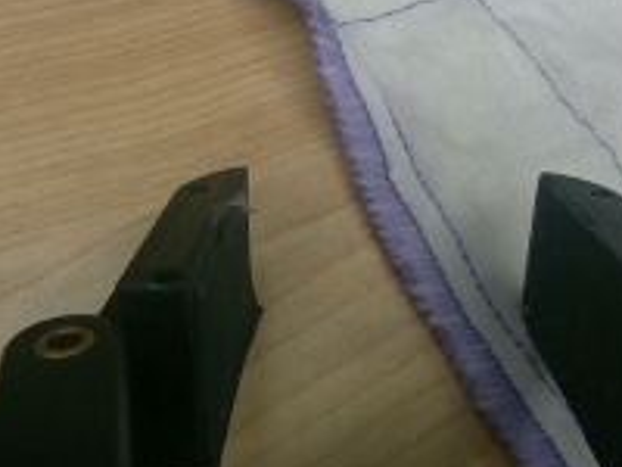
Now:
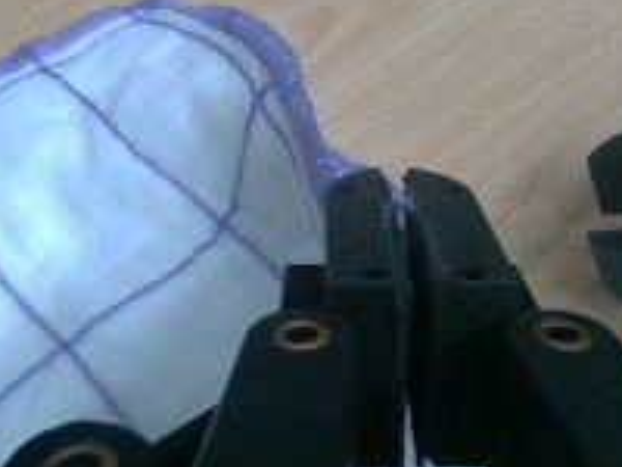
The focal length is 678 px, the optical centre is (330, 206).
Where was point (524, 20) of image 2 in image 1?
out of view
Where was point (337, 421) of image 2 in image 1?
on the gripper
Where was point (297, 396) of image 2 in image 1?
on the gripper
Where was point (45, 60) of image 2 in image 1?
out of view
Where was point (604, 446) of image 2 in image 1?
on the gripper
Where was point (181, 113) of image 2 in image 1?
out of view
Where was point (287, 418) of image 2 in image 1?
on the gripper
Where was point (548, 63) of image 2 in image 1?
out of view
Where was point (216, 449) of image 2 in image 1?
on the gripper
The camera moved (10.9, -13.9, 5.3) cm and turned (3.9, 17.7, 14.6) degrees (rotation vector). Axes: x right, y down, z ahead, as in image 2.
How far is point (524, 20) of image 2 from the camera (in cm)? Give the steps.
Same point in image 1: out of view, so can't triangulate
Estimated depth ≈ 25.9 cm
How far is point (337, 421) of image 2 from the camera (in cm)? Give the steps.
Same point in image 1: it moves with the camera, so can't triangulate
Estimated depth ≈ 6.0 cm
